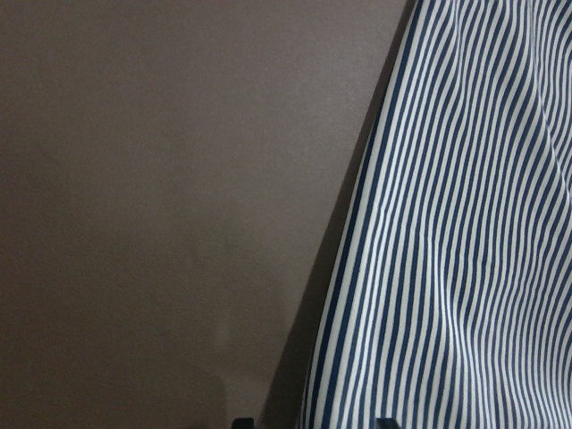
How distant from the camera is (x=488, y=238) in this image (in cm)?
22.7

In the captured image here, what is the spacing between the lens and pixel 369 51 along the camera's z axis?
204mm

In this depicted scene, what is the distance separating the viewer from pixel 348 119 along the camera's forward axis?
0.20m

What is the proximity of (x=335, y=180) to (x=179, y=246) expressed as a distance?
0.252 feet

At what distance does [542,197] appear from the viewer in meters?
0.25

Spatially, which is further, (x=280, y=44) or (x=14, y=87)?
(x=280, y=44)

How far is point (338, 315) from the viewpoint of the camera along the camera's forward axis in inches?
7.04

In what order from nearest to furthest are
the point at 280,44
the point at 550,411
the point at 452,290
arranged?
the point at 280,44, the point at 452,290, the point at 550,411

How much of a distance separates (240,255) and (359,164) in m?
0.07

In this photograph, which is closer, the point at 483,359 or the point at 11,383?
the point at 11,383

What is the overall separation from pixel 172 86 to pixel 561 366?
0.877ft

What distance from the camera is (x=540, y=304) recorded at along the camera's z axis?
244 mm

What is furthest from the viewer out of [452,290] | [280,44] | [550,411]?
[550,411]

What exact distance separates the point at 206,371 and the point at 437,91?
176mm

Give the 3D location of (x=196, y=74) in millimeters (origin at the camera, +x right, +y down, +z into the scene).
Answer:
(-35, -56, 163)

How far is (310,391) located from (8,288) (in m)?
0.12

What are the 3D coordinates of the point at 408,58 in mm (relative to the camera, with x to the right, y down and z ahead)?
(62, -80, 211)

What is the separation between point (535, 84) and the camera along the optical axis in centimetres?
24.6

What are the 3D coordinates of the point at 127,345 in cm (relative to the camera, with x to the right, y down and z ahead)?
(-5.6, 4.5, 14.6)

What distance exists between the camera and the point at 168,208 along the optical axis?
0.509 feet

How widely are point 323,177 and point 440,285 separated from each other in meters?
0.08

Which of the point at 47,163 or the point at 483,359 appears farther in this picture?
the point at 483,359

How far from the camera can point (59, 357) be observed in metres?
0.14
